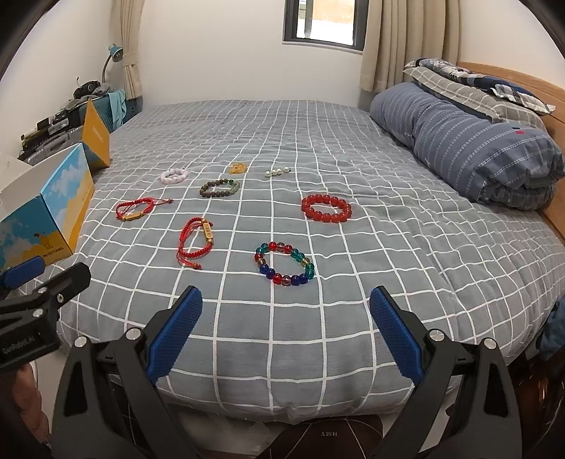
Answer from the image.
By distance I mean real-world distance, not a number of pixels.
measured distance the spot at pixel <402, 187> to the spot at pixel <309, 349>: 38.1cm
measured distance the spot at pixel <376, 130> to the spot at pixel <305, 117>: 34.9cm
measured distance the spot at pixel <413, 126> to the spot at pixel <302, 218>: 65.0cm
